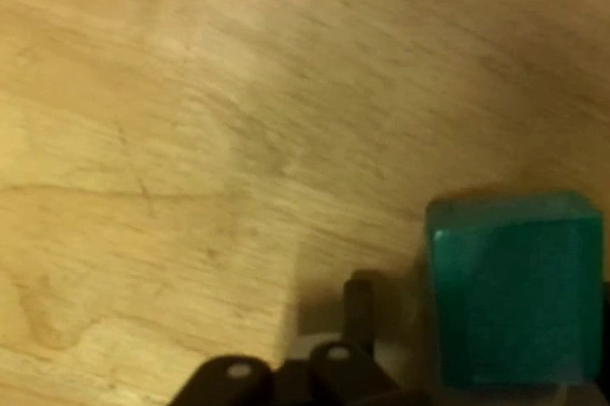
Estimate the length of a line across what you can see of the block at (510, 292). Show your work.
Actual size ≈ 3.9 cm
Edges: (431, 298), (603, 286)
Size in pixels = √((603 − 431)² + (298 − 286)²) = 172 px
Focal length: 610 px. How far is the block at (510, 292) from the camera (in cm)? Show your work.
Distance from the camera = focal length × actual size / size in pixels = 610 × 3.9 / 172 = 13.8 cm
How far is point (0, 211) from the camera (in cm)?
17.1
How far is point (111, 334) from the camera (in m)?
0.179
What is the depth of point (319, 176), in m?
0.159
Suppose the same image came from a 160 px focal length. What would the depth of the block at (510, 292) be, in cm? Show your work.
Distance from the camera = focal length × actual size / size in pixels = 160 × 3.9 / 172 = 3.6 cm
